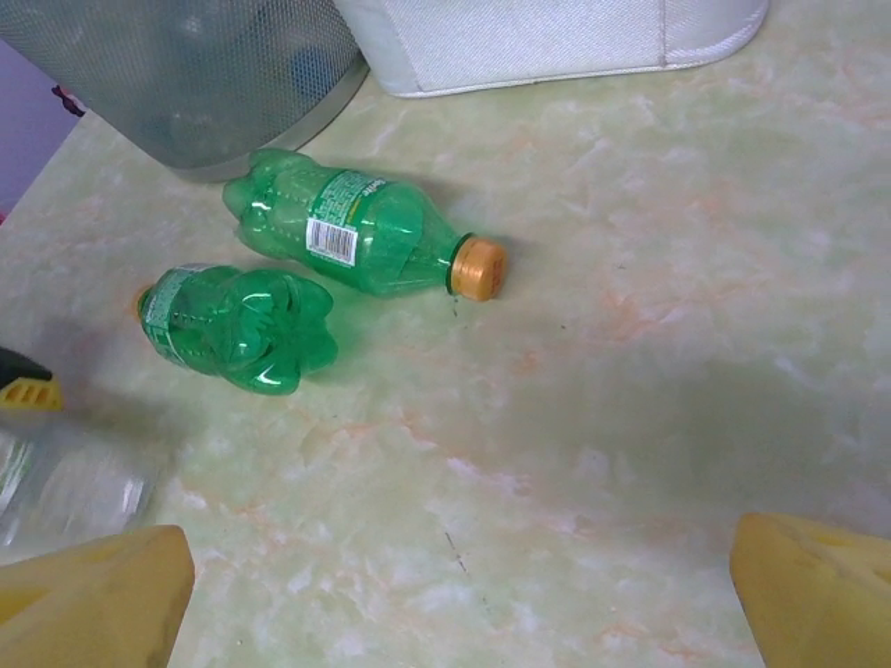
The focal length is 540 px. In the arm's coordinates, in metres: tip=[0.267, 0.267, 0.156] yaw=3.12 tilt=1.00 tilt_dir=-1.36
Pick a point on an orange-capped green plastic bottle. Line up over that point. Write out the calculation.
Orange-capped green plastic bottle: pixel (366, 230)
Going straight down, the gripper lands at: (589, 599)
Error right in the image: about -0.073 m
Error up in the image: about 0.159 m
Image right, in the arm's axes = (cos(yaw), sin(yaw)) = (cos(3.12), sin(3.12)) = (-1.000, 0.022)
Image up, in the arm's axes = (-sin(yaw), cos(yaw)) = (-0.022, -1.000)
Move = error right * image right + error up * image up = -0.073 * (-1.000, 0.022) + 0.159 * (-0.022, -1.000) = (0.070, -0.161) m
Goal = tip + move = (0.267, 0.267) + (0.070, -0.161) = (0.337, 0.106) m
Length of the move = sqrt(0.070^2 + (-0.161)^2) = 0.176 m
Lined up to begin with (within 0.02 m)? 0.176 >= 0.02, so no
